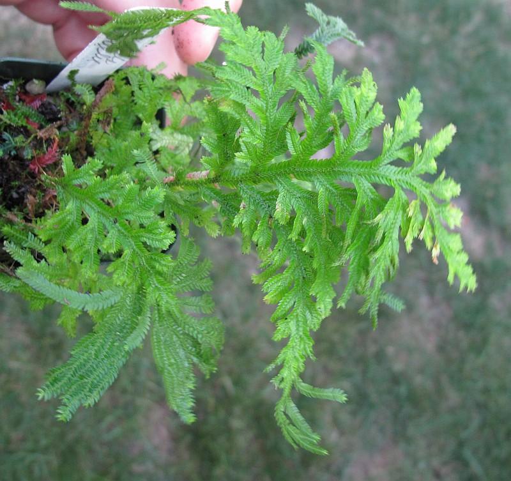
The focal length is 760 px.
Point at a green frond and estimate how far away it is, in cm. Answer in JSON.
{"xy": [67, 292], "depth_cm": 25.8}
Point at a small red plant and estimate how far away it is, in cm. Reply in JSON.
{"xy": [45, 158], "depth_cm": 28.2}
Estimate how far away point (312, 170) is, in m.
0.257
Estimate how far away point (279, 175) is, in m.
0.260
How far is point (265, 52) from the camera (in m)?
0.255
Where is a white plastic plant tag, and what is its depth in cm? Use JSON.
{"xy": [96, 62], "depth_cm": 29.3}
